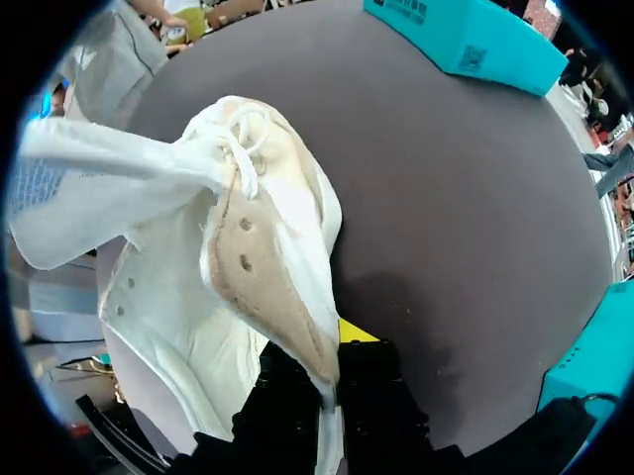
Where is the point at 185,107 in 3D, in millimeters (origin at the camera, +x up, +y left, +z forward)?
(221, 235, 221)

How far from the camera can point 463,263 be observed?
144mm

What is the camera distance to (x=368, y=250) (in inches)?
6.06

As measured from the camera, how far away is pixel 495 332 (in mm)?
129

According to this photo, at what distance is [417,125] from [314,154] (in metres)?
0.11

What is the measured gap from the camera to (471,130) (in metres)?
0.16

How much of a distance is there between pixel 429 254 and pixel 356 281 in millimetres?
61

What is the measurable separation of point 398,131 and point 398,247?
0.11 meters

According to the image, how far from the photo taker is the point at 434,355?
134 millimetres

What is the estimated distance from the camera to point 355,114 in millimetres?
178

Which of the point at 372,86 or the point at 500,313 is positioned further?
the point at 372,86

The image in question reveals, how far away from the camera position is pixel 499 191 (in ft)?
0.49

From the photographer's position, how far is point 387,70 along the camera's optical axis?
0.19 m

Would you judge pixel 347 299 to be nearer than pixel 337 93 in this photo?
Yes

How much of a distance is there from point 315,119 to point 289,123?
2.7cm

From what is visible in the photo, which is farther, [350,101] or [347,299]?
[350,101]

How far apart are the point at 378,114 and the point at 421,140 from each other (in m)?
0.05

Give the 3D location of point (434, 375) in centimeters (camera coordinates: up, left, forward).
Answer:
(-10.8, -8.4, 13.0)

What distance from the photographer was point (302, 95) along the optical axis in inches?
7.50

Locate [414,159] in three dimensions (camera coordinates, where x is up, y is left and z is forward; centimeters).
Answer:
(7.4, -7.4, 16.3)

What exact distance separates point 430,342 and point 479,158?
18.0 cm
